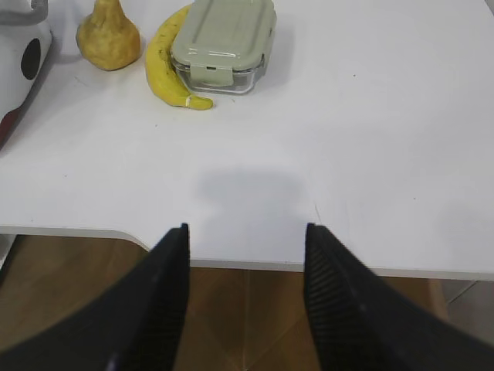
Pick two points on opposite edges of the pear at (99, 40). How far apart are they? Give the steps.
Real span ≈ 6.9 cm
Edge pixels: (81, 52), (130, 21)
Span in the image = √((130 − 81)² + (52 − 21)²) = 58 px
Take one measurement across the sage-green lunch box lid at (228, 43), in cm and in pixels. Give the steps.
Real span ≈ 10.8 cm
Edge pixels: (173, 43), (270, 43)
Span in the image = 270 − 173 = 97 px
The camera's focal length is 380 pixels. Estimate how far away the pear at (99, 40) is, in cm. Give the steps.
Depth = focal length × real span ÷ span in the image = 380 × 6.9 ÷ 58 = 45.2 cm
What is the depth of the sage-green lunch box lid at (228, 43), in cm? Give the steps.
Depth = focal length × real span ÷ span in the image = 380 × 10.8 ÷ 97 = 42.3 cm
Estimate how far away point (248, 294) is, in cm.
116.1
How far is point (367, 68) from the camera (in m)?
0.475
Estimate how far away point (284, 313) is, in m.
1.125
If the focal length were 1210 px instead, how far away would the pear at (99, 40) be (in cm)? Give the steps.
Depth = focal length × real span ÷ span in the image = 1210 × 6.9 ÷ 58 = 143.9 cm
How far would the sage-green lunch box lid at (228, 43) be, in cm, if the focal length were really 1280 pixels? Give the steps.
Depth = focal length × real span ÷ span in the image = 1280 × 10.8 ÷ 97 = 142.5 cm
